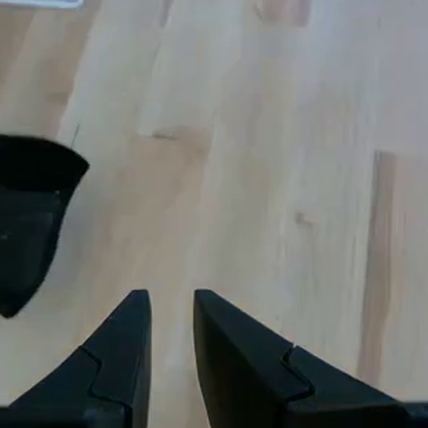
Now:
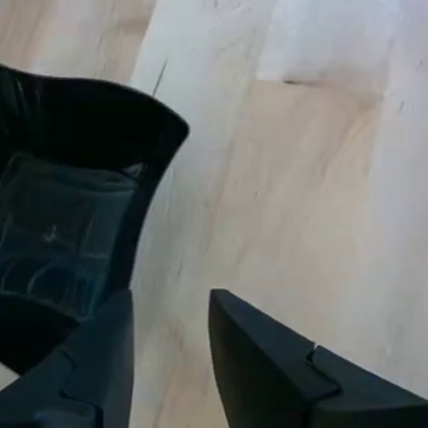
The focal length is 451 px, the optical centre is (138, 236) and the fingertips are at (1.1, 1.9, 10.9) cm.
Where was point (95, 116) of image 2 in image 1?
[34, 158]
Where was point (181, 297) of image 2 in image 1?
[88, 272]
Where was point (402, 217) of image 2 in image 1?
[218, 218]
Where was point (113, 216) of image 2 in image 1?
[43, 221]
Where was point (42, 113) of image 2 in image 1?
out of view
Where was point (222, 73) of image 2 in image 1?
[116, 130]
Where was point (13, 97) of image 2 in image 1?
out of view
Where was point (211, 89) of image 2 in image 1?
[109, 140]
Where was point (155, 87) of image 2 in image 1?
[72, 140]
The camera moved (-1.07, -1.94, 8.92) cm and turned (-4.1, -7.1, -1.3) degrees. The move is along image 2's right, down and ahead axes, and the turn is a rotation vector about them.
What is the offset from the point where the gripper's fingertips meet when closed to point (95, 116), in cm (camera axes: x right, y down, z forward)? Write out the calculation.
Match in image 1: (34, 158)
Lens distortion: small
Corrected for the turn = (34, 158) rotated by (4.1, 7.1, 1.3) degrees = (93, 124)
Parallax in y = 124 - 116 = 8 px, too small to triangulate
Estimated depth ≈ 15.0 cm
Right of the camera = (x - centre x) * depth / focal length = (95 - 138) * 15.0 / 451 = -1.4 cm
Down from the camera = (y - centre y) * depth / focal length = (116 - 236) * 15.0 / 451 = -4.0 cm
From the fingertips = (right, down, depth) - fingertips = (-1.4, -4.0, 15.0) - (1.1, 1.9, 10.9) = (-2.5, -5.9, 4.1) cm
If I closed now, would that point be between the fingertips? no
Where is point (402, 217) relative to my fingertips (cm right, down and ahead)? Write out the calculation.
Match in image 1: (218, 218)
Lens distortion: small
Corrected for the turn = (218, 218) rotated by (4.1, 7.1, 1.3) degrees = (279, 187)
Parallax in x = 279 - 402 = -123 px
Pixels from centre = 279 - 138 = 141 px
Depth = (focal length * move right - pixels from centre * move ahead) / parallax = (451 * (-1.07) - 141 * 8.92) / (-123) = (-482.57 - 1257.72) / (-123) = -1740.29 / (-123) = 14.1 cm
Right of the camera = (x - centre x) * depth / focal length = (402 - 138) * 14.1 / 451 = 8.3 cm
Down from the camera = (y - centre y) * depth / focal length = (217 - 236) * 14.1 / 451 = -0.6 cm
From the fingertips = (right, down, depth) - fingertips = (8.3, -0.6, 14.1) - (1.1, 1.9, 10.9) = (7.2, -2.5, 3.2) cm
If I closed now, would that point be between the fingertips? no
